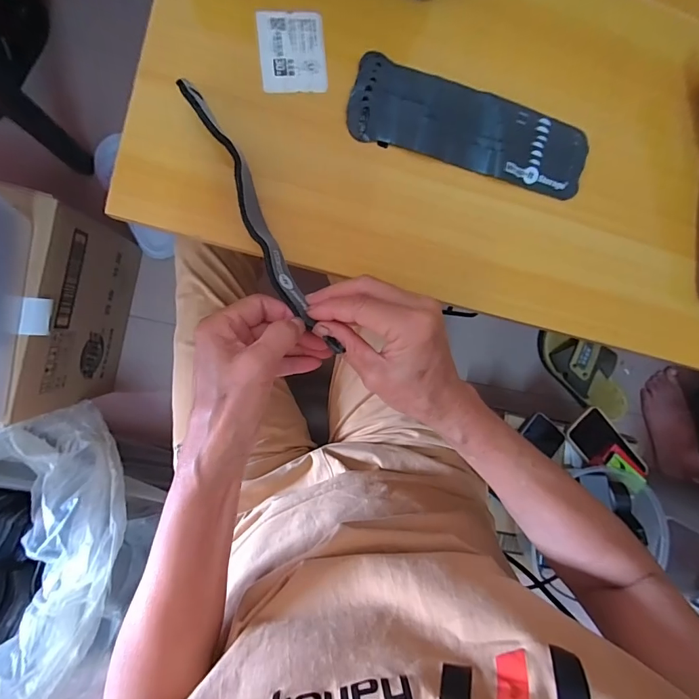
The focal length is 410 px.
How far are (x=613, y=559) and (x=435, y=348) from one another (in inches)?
7.93

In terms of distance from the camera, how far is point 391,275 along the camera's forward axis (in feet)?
1.07

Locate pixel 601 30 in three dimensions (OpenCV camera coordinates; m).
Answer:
(0.226, -0.287, 0.364)

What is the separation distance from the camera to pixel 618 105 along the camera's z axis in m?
0.36

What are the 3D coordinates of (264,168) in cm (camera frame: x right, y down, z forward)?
(-6.4, -13.5, 30.4)

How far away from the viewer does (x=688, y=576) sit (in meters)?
1.01

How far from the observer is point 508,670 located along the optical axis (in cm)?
20.9

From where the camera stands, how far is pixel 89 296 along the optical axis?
60.0 centimetres

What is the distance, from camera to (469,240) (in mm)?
332

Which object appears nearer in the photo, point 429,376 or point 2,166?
point 429,376

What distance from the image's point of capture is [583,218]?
0.36 metres

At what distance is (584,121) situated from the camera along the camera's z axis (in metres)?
0.35

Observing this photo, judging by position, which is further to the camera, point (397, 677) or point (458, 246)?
point (458, 246)

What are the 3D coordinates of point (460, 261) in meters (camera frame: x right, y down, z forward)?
(0.091, -0.072, 0.331)

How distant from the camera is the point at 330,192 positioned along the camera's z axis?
31.6cm

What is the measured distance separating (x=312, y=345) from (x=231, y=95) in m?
0.19

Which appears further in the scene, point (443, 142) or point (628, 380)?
point (628, 380)

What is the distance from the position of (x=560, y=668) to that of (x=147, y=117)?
1.372 feet

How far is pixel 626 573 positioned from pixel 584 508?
4.9cm

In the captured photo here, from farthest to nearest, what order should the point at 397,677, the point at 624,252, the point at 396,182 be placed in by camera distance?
the point at 624,252
the point at 396,182
the point at 397,677

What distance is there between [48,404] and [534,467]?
0.61 metres

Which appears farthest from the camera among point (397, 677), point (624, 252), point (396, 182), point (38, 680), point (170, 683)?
point (38, 680)

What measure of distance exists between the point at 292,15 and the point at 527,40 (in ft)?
0.65
